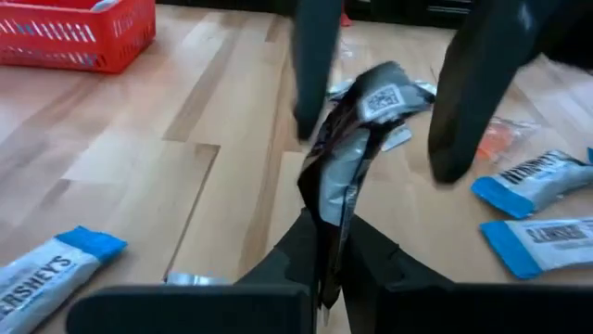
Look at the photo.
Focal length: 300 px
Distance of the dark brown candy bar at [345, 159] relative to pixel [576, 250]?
Best guess: 15.6 cm.
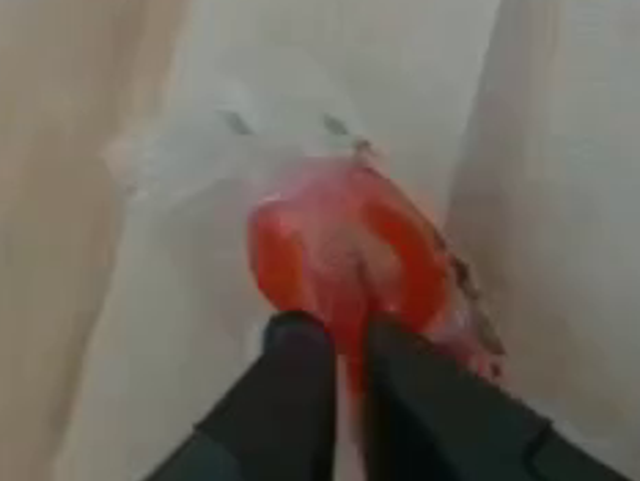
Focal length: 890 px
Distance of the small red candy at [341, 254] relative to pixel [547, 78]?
Best guess: 3.7 cm.
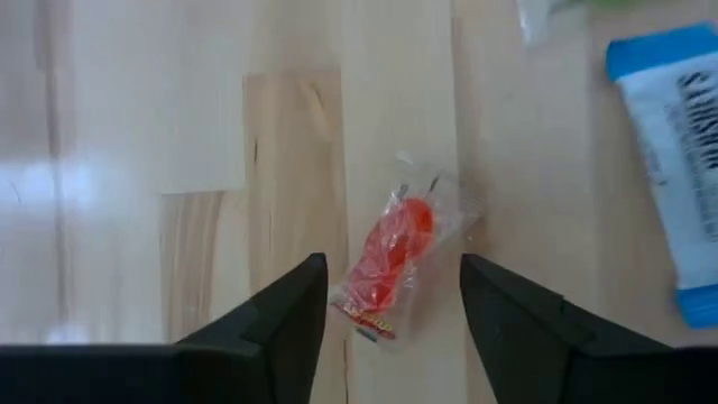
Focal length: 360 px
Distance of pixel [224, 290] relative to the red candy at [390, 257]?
Best guess: 7.4 cm.
